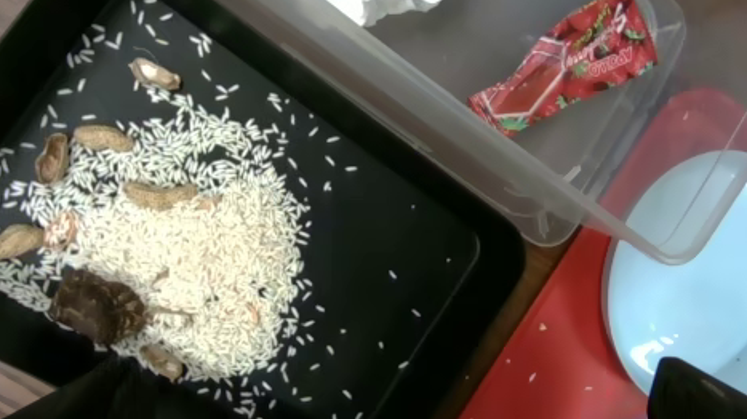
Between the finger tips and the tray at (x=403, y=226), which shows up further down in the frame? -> The finger tips.
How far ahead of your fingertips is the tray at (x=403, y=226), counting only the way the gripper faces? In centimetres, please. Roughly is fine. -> ~20 cm.
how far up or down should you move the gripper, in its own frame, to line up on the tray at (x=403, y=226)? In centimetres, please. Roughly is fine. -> Down: 8 cm.
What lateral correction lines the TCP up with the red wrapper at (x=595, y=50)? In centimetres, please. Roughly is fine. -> Right: 12 cm.
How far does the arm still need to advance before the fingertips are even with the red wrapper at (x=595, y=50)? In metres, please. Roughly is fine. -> ~0.26 m.
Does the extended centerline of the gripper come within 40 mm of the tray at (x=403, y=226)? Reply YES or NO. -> NO.
